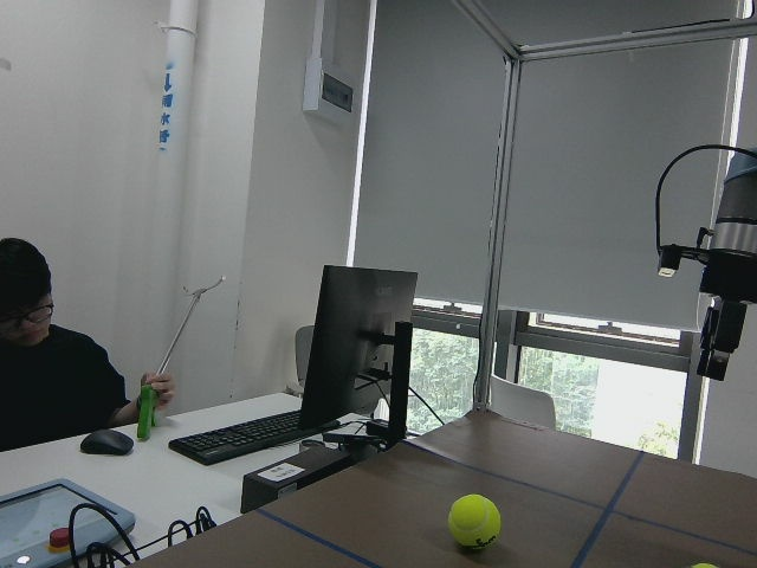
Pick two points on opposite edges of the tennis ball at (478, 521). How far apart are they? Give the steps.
Real span ~ 6.8 cm
Edge pixels: (448, 521), (500, 521)
Apparent span = 500 - 448 = 52 px
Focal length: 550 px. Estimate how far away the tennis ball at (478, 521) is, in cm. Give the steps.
Distance = focal length * real span / apparent span = 550 * 6.8 / 52 = 71.9 cm
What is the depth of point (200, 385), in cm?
245.9
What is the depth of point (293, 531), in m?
0.72
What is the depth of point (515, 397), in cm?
209.6
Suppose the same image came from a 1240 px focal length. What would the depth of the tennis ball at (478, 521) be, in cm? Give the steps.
Distance = focal length * real span / apparent span = 1240 * 6.8 / 52 = 162.2 cm
